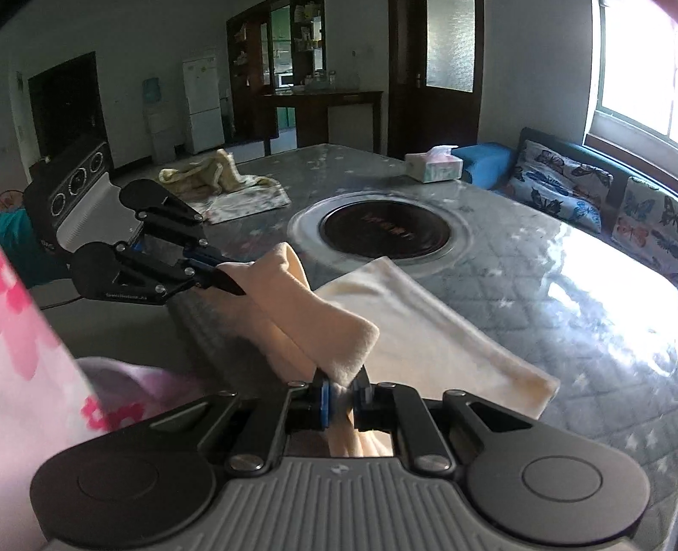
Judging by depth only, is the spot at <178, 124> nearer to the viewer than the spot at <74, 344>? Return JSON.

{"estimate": false}

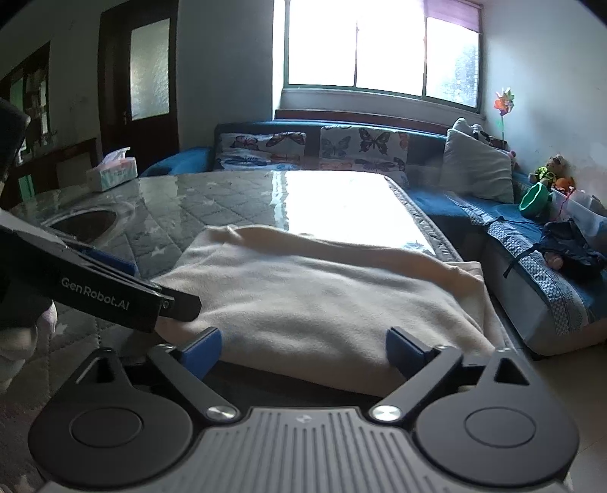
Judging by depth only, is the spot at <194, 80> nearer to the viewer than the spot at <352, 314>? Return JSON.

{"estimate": false}

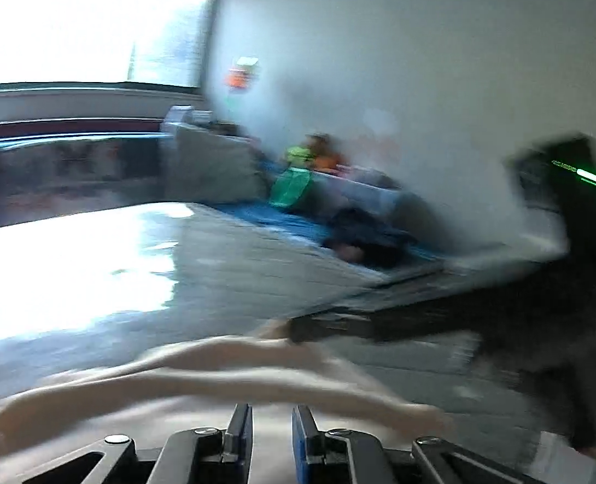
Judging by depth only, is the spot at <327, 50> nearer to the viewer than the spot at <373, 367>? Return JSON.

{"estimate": false}

